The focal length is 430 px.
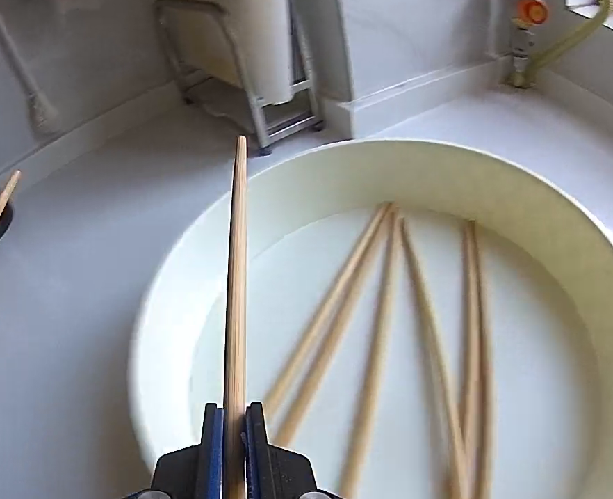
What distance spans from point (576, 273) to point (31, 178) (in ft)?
2.046

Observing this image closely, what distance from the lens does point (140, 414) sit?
6.79 inches

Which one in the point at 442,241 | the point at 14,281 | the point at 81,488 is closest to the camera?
the point at 81,488

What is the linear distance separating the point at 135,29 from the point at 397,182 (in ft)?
1.353

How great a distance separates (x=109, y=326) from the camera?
0.314 metres

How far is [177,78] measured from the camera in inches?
22.02

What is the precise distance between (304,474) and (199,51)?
485 millimetres

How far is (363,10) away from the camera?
1.229ft

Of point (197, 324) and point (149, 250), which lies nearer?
point (197, 324)

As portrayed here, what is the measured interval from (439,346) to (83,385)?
0.254 metres

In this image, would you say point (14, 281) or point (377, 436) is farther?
point (14, 281)

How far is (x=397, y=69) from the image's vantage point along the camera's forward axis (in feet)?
1.449

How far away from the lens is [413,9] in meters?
0.405

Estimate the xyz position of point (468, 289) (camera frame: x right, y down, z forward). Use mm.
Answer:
(108, 22, 267)

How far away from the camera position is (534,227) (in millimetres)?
277

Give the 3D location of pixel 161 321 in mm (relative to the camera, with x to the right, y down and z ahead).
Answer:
(-81, 40, 227)

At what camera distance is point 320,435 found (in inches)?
8.40

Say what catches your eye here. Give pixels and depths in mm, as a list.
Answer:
- cream basin [402,160]: 306 mm
